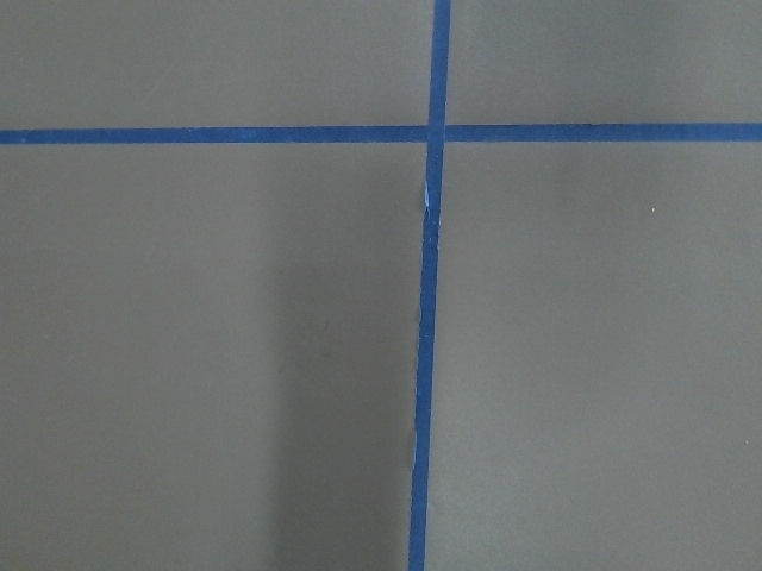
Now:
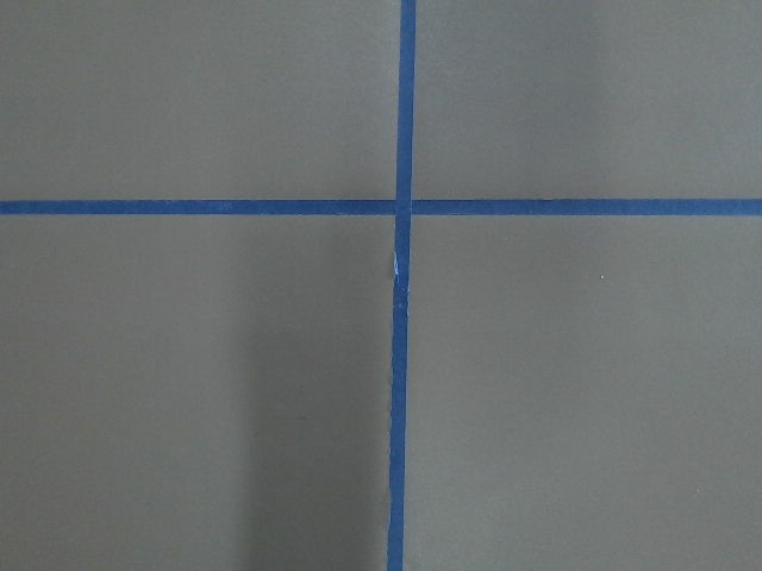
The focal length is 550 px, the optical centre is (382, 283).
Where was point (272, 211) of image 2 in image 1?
[297, 138]
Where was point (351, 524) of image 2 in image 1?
[376, 463]
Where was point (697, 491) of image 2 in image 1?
[746, 443]
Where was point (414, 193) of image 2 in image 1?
[448, 118]
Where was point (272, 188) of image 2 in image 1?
[297, 114]
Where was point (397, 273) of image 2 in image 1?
[427, 204]
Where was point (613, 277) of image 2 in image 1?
[666, 211]
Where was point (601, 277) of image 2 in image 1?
[652, 211]
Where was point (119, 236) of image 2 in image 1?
[142, 165]
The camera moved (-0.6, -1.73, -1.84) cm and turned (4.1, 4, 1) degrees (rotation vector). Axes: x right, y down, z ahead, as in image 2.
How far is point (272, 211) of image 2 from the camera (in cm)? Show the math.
Same point in image 1: (297, 138)
Lens distortion: small
Without the rotation = (297, 138) rotated by (-4.1, -4, -1) degrees = (257, 180)
Disparity in y = 180 - 211 = -31 px
Pixels from centre = 180 - 283 = -103 px
Depth = (focal length × move down - pixels from centre × move ahead) / disparity = (550 × (-1.73) - (-103) × (-1.84)) / (-31) = (-951.5 - 189.52) / (-31) = -1141.02 / (-31) = 36.8 cm
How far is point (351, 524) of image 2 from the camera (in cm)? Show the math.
Same point in image 1: (376, 463)
Lens distortion: small
Without the rotation = (376, 463) rotated by (-4.1, -4, -1) degrees = (340, 509)
Disparity in y = 509 - 524 = -15 px
Pixels from centre = 509 - 283 = 226 px
Depth = (focal length × move down - pixels from centre × move ahead) / disparity = (550 × (-1.73) - 226 × (-1.84)) / (-15) = (-951.5 - (-415.84)) / (-15) = -535.66 / (-15) = 35.7 cm
